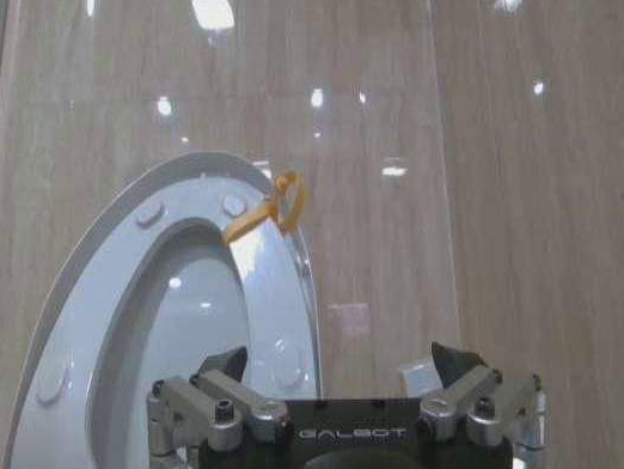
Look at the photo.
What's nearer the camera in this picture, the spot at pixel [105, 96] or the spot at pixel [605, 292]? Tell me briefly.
Closer: the spot at pixel [605, 292]

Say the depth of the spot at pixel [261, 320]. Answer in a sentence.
That's 0.506 m.

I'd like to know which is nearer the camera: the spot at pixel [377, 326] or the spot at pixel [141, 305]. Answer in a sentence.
The nearer one is the spot at pixel [141, 305].

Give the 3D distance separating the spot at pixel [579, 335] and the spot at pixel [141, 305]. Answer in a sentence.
That's roughly 0.572 m.

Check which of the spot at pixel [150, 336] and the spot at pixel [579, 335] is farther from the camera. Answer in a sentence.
The spot at pixel [150, 336] is the more distant one.

